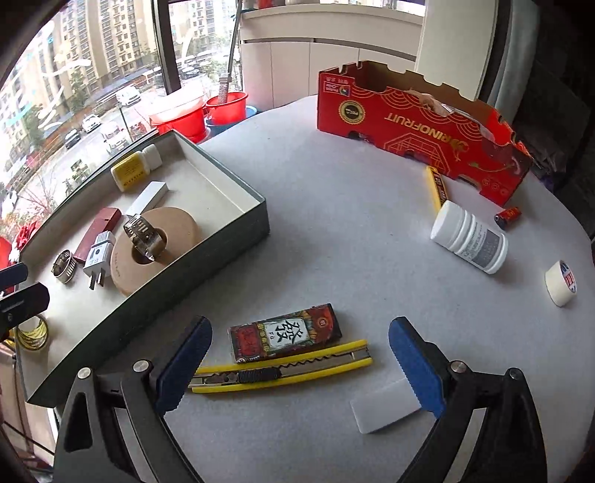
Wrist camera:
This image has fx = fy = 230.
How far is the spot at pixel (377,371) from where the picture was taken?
Looks like 12.4 cm.
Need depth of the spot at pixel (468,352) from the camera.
I'd estimate 12.6 cm.
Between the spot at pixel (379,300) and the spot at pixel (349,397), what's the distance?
Estimated: 7.0 cm.
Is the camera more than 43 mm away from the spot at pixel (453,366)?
yes
